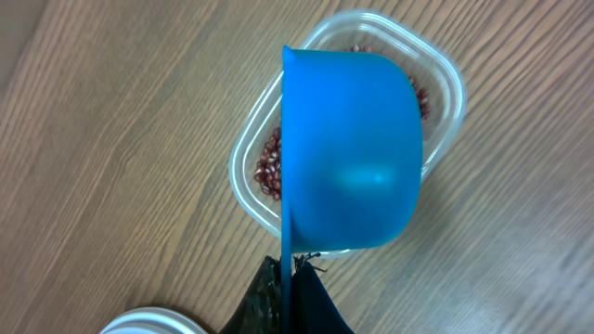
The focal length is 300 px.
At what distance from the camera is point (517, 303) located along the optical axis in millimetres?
252

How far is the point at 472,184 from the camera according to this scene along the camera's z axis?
0.253 m

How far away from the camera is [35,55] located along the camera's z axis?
0.320 metres

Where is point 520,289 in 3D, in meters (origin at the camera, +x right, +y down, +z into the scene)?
(0.190, 0.105, 0.251)

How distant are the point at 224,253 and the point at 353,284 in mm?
127

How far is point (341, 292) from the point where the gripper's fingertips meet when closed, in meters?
0.205

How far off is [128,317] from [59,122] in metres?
0.216

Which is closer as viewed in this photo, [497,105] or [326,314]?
[326,314]

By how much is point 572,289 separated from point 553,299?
1.6cm

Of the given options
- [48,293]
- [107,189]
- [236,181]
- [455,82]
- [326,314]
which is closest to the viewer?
[326,314]

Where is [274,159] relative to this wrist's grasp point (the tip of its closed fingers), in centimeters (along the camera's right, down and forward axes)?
(-1.6, -4.0, 14.4)

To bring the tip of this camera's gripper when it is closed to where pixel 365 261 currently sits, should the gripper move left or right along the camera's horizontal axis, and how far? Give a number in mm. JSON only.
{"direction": "right", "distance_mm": 64}

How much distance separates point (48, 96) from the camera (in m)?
0.320

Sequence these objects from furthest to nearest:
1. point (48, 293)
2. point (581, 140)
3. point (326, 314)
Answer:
point (48, 293) → point (581, 140) → point (326, 314)

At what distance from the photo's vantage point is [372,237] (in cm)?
9.9

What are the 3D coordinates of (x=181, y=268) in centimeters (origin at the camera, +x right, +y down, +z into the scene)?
(-11.5, 10.5, 30.4)

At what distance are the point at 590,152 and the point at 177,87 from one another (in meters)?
0.360

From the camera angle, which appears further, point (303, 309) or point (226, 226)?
point (226, 226)

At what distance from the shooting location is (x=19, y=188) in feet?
1.095

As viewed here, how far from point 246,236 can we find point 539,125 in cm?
26.9

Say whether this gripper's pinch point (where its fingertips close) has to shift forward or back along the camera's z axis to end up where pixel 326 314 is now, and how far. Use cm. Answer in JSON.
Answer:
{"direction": "back", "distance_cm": 3.4}

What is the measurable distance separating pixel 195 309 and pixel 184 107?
0.204 metres

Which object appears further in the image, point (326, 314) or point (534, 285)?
point (534, 285)

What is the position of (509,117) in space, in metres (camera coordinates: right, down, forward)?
(0.177, -0.039, 0.245)

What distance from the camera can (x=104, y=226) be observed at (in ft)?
1.041

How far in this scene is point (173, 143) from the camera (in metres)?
0.298

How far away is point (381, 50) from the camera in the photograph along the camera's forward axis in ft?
0.702
